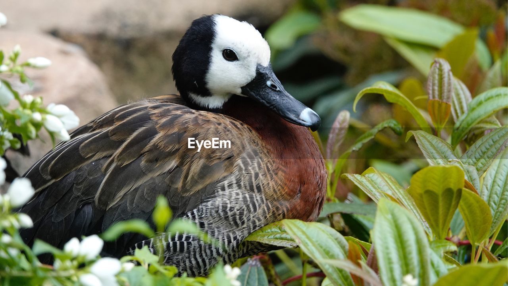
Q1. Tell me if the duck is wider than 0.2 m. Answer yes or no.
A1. No

